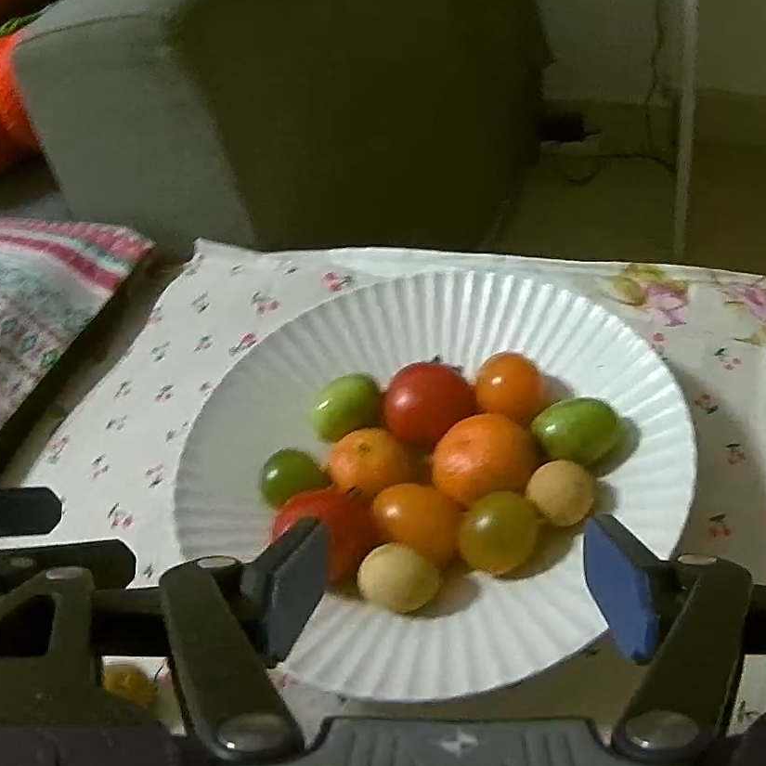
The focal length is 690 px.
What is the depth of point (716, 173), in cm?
106.9
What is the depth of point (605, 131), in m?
1.134
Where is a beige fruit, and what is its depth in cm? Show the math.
Pixel: (562, 490)
Endpoints: (540, 514), (584, 470)
Apparent size = √((584 - 540)² + (514 - 470)²) = 62 px
Physical size ≈ 2.3 cm
Distance from the camera = focal length · physical size / apparent size = 690 · 2.3 / 62 = 25.6 cm
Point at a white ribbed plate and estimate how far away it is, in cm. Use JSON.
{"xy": [489, 632], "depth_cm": 22.3}
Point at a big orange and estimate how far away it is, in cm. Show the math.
Pixel: (485, 452)
Endpoints: (430, 470), (535, 444)
Apparent size = √((535 - 430)² + (470 - 444)²) = 108 px
Physical size ≈ 4.2 cm
Distance from the camera = focal length · physical size / apparent size = 690 · 4.2 / 108 = 26.8 cm
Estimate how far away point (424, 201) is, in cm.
67.2
